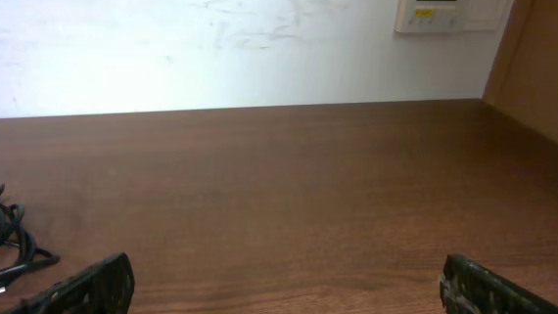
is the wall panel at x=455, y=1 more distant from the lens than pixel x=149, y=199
yes
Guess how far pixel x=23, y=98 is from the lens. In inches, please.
22.2 in
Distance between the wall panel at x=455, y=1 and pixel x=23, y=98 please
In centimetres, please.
80.7 cm
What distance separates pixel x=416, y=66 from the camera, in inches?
25.5 in
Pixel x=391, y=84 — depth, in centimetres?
66.1 cm
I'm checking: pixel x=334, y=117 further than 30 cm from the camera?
yes
